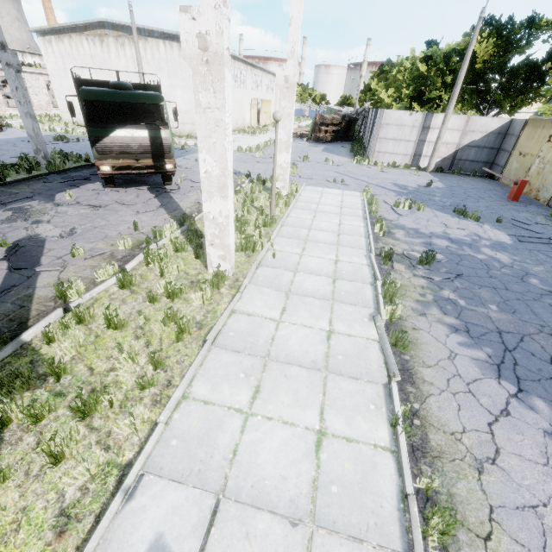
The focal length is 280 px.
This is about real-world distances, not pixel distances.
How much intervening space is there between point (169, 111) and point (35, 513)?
106 feet

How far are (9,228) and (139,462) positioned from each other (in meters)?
8.92

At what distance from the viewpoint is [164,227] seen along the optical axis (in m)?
8.55

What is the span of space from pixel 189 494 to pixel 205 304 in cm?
336

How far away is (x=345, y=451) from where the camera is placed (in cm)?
350

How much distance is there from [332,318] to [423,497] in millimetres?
3065

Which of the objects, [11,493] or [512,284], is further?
[512,284]

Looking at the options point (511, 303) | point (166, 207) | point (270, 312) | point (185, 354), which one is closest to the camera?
point (185, 354)

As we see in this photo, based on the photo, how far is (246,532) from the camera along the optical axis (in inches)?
109

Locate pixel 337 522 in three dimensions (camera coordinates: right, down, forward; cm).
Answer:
(65, 259, 290)

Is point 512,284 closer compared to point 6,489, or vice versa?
point 6,489

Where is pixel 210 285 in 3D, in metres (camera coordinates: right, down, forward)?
(-1.40, 0.21, 5.93)

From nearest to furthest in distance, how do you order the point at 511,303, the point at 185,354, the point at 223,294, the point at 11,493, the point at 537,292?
the point at 11,493 < the point at 185,354 < the point at 223,294 < the point at 511,303 < the point at 537,292

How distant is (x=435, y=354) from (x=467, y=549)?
9.08 feet

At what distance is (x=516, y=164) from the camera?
1747 centimetres

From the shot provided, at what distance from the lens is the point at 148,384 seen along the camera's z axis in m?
4.01

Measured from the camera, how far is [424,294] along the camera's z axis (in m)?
6.65

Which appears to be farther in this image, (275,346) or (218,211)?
(218,211)

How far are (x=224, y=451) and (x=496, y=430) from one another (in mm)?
3745

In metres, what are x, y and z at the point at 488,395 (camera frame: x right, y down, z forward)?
(3.35, 1.88, 4.34)

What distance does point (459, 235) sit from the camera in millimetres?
10094

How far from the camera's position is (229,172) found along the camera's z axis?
561 centimetres

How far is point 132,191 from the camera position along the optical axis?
12.0 meters
